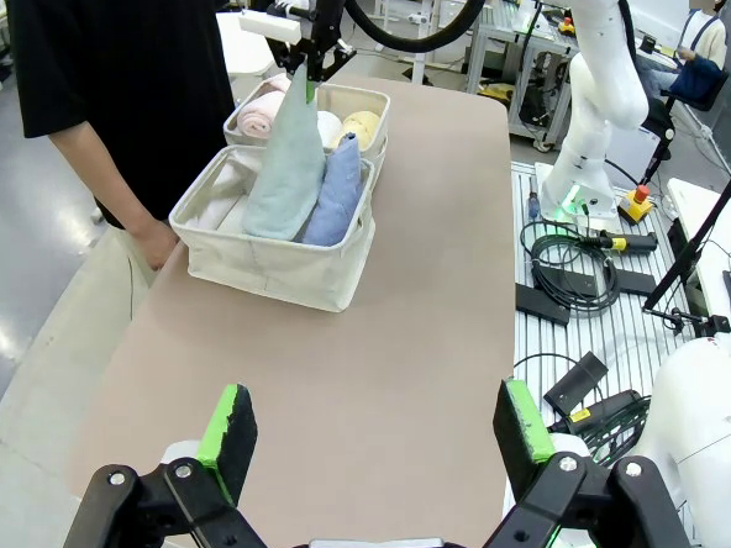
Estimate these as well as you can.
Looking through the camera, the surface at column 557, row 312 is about 34.3 inches away.
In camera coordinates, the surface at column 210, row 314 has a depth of 26.3 inches.
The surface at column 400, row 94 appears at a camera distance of 44.5 inches.
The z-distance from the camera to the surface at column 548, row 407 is 29.5 inches.
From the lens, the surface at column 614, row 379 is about 31.0 inches away.
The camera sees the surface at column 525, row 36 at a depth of 79.1 inches.
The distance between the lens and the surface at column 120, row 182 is 28.6 inches.
